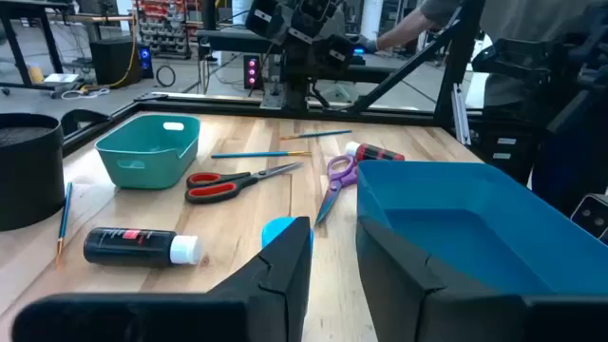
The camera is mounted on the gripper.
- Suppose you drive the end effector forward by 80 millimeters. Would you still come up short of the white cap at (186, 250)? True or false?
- true
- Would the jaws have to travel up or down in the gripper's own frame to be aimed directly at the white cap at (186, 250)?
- down
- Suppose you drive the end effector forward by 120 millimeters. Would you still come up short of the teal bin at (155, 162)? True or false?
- true
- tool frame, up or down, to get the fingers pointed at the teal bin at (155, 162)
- down
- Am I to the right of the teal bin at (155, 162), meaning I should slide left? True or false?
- true
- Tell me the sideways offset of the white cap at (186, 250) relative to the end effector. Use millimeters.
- left by 122 millimeters
